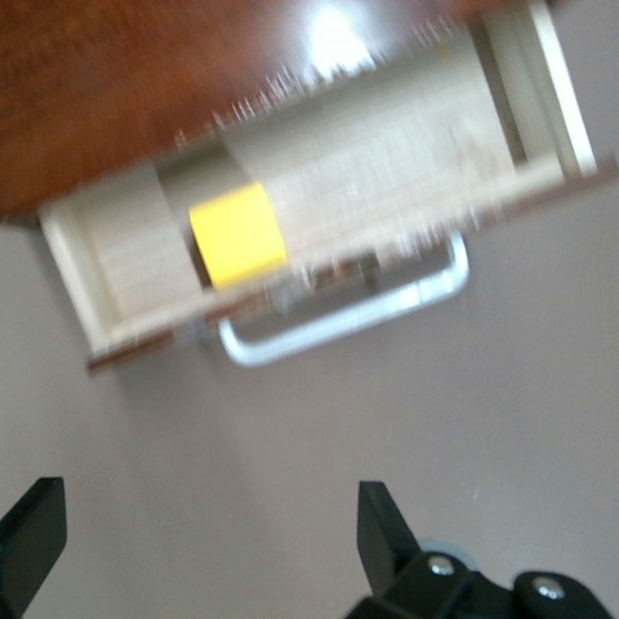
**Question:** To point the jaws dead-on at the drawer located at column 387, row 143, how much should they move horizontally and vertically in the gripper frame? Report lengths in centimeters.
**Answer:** right 10.8 centimeters, up 15.3 centimeters

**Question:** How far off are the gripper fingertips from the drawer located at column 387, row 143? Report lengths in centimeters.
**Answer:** 27.1 centimeters

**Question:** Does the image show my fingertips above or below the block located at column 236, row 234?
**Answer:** below

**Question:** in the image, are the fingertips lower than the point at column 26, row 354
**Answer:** yes

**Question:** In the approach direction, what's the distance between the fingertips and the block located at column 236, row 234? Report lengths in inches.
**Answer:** 6.0 inches

